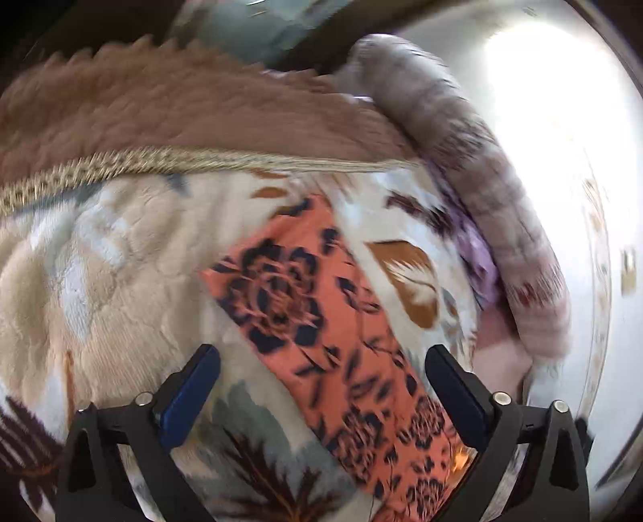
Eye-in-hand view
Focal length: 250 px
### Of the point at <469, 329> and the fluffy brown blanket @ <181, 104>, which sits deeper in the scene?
the point at <469, 329>

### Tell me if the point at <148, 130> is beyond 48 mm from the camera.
yep

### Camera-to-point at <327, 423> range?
roughly 133 mm

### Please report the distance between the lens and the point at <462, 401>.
roughly 70 mm

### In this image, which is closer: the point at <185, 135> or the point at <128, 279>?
the point at <128, 279>

